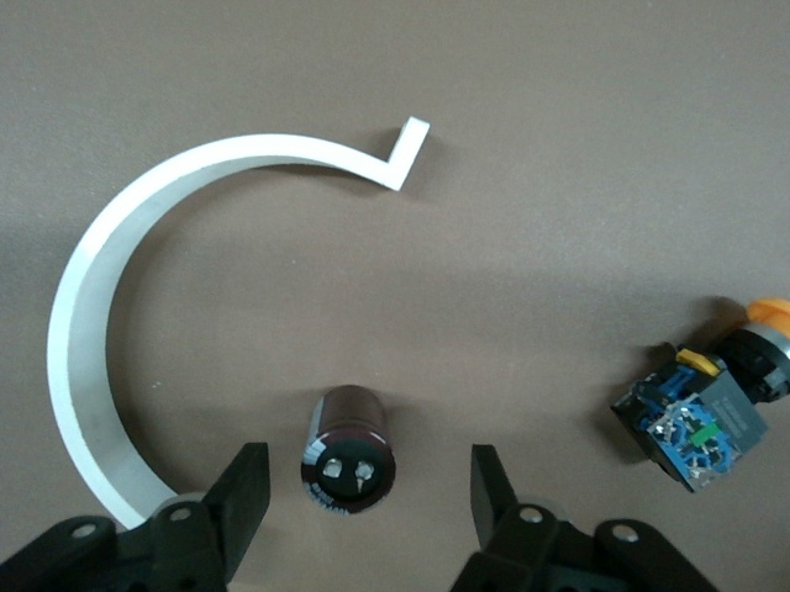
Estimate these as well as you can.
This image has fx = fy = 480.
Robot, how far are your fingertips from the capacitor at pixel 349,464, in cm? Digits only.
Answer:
2.1
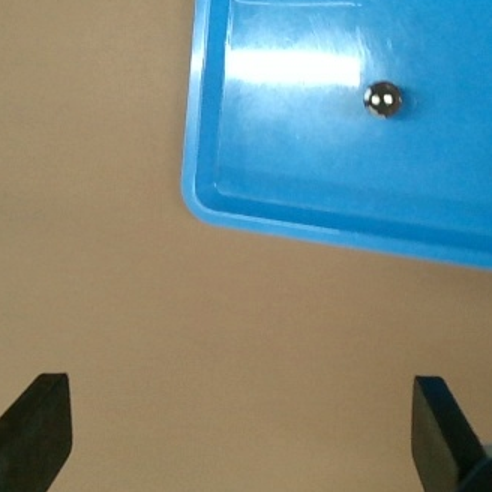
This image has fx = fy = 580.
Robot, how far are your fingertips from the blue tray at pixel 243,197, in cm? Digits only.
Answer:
40.6
